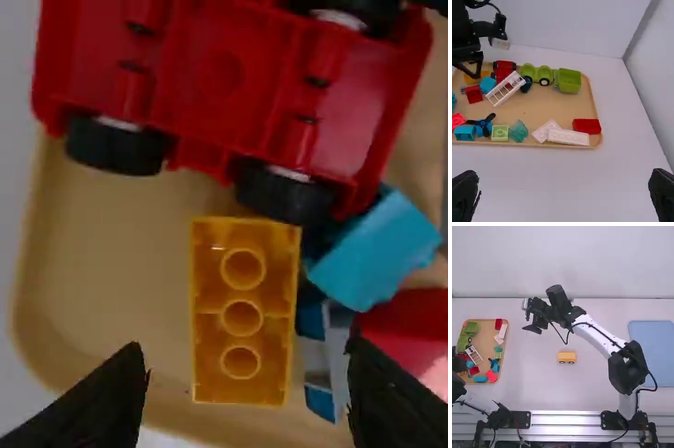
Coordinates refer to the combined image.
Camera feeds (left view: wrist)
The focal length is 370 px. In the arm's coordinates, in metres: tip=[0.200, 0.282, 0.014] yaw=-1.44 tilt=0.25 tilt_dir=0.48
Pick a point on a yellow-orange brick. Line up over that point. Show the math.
Yellow-orange brick: pixel (241, 311)
Spot straight below the gripper: (252, 324)
Offset right in the picture ≈ -0.004 m
Offset up in the picture ≈ 0.003 m
Picture right, in the arm's axes = (cos(yaw), sin(yaw)) = (cos(-1.44), sin(-1.44)) = (0.130, -0.991)
Picture up, in the arm's axes = (-sin(yaw), cos(yaw)) = (0.991, 0.130)
Move = offset right × picture right + offset up × picture up = -0.004 × (0.130, -0.991) + 0.003 × (0.991, 0.130) = (0.002, 0.004) m
Goal = tip + move = (0.200, 0.282) + (0.002, 0.004) = (0.202, 0.286) m
Distance to move = √(0.002² + 0.004²) = 0.004 m
Lined up before the move (within 0.02 m)? 0.004 < 0.02, so yes
